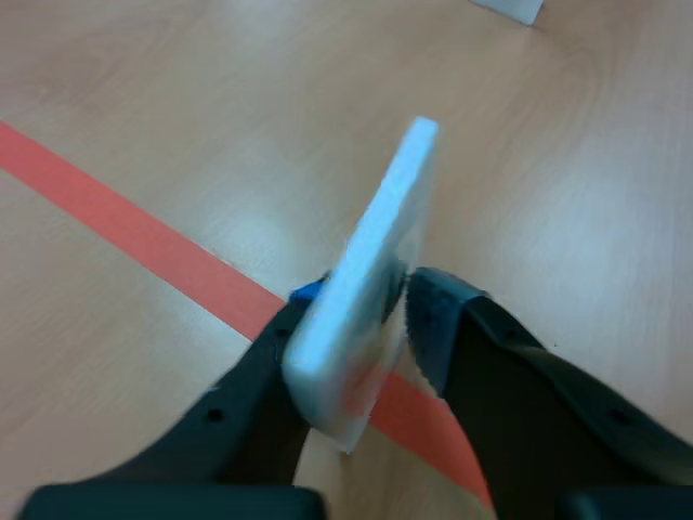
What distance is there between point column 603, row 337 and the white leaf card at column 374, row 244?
As the crow flies, point column 603, row 337 to the white leaf card at column 374, row 244 is 0.12 meters.
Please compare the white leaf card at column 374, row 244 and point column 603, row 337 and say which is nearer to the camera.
Comparing the white leaf card at column 374, row 244 with point column 603, row 337, the nearer to the camera is the white leaf card at column 374, row 244.
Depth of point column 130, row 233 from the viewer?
Seen from the camera, point column 130, row 233 lies at a depth of 0.17 meters.
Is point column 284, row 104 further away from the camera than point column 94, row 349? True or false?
True
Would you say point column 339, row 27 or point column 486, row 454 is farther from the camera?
Of the pair point column 339, row 27 and point column 486, row 454, the one farther out is point column 339, row 27.
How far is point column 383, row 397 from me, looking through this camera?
In camera coordinates, point column 383, row 397 has a depth of 0.14 meters.
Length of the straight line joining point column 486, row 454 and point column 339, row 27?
In the real scene, point column 486, row 454 and point column 339, row 27 are separated by 0.25 meters, point to point.
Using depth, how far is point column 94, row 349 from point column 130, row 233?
The vector from point column 94, row 349 to point column 130, row 233 has a length of 0.05 meters.
